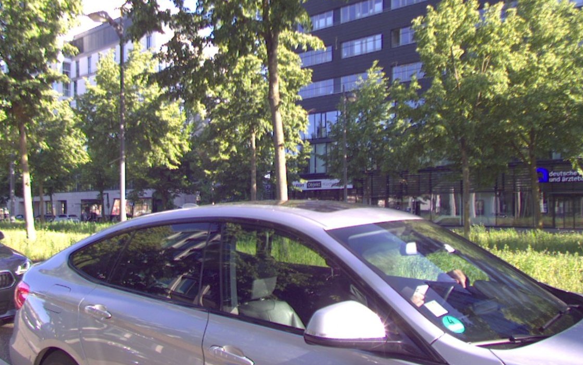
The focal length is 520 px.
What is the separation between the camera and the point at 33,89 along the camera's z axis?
48.5ft

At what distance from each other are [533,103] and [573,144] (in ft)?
36.3

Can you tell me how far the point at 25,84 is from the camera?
577 inches

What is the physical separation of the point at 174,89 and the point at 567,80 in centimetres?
2135

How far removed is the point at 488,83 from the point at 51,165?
2915cm

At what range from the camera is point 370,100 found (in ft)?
109

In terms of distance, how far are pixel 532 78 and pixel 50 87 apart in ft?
72.0

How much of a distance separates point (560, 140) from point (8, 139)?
3383 centimetres

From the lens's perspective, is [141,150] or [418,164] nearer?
[418,164]

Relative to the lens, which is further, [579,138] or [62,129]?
[62,129]

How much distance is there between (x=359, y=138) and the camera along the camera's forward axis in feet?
108

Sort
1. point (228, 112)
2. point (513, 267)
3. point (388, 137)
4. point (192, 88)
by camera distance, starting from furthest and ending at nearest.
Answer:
point (388, 137) > point (228, 112) > point (192, 88) > point (513, 267)

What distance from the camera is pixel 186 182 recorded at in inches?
1812

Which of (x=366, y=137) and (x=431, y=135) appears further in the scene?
(x=366, y=137)

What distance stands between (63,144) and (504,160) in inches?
1220

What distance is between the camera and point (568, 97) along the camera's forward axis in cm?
2628

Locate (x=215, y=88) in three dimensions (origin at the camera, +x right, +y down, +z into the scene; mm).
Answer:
(-1623, -1936, 11015)

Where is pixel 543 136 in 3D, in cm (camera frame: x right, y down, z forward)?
(1323, -233, 2931)

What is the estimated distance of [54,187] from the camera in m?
56.9

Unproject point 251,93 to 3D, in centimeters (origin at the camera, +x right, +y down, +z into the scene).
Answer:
(-185, -390, 2368)

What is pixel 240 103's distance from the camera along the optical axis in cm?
2519

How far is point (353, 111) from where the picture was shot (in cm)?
3402

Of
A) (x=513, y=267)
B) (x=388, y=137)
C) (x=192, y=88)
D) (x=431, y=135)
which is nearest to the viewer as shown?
(x=513, y=267)
